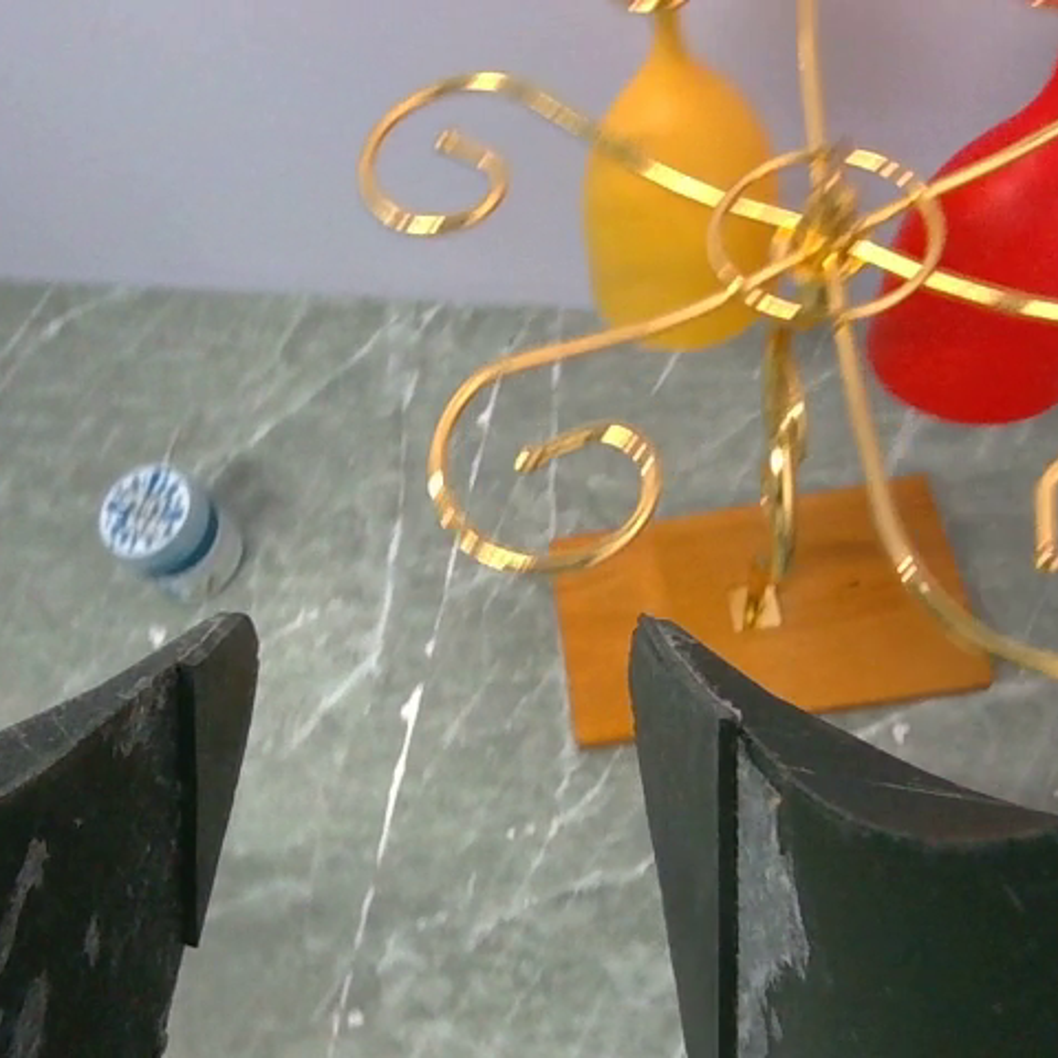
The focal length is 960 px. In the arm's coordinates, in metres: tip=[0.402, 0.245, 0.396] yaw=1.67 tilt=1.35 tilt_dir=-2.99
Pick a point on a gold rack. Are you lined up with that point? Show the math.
Gold rack: pixel (827, 252)
Going straight down, the gripper lands at: (629, 903)
Offset right in the picture ≈ 0.084 m
Offset up in the picture ≈ 0.123 m
Picture right, in the arm's axes = (cos(yaw), sin(yaw)) = (cos(1.67), sin(1.67)) = (-0.099, 0.995)
Picture up, in the arm's axes = (-sin(yaw), cos(yaw)) = (-0.995, -0.099)
Move = offset right × picture right + offset up × picture up = 0.084 × (-0.099, 0.995) + 0.123 × (-0.995, -0.099) = (-0.131, 0.071) m
New position = tip + move = (0.402, 0.245) + (-0.131, 0.071) = (0.271, 0.316) m
Distance to move = √((-0.131)² + 0.071²) = 0.149 m
Lined up (within 0.02 m)? 0.149 ≥ 0.02, so no
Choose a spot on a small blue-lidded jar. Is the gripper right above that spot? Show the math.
Small blue-lidded jar: pixel (170, 538)
Going straight down, the gripper lands at: (629, 903)
Offset right in the picture ≈ -0.245 m
Offset up in the picture ≈ 0.194 m
Picture right, in the arm's axes = (cos(yaw), sin(yaw)) = (cos(1.67), sin(1.67)) = (-0.099, 0.995)
Picture up, in the arm's axes = (-sin(yaw), cos(yaw)) = (-0.995, -0.099)
Move = offset right × picture right + offset up × picture up = -0.245 × (-0.099, 0.995) + 0.194 × (-0.995, -0.099) = (-0.169, -0.263) m
New position = tip + move = (0.402, 0.245) + (-0.169, -0.263) = (0.233, -0.018) m
Distance to move = √((-0.169)² + (-0.263)²) = 0.313 m
Lined up (within 0.02 m)? 0.313 ≥ 0.02, so no
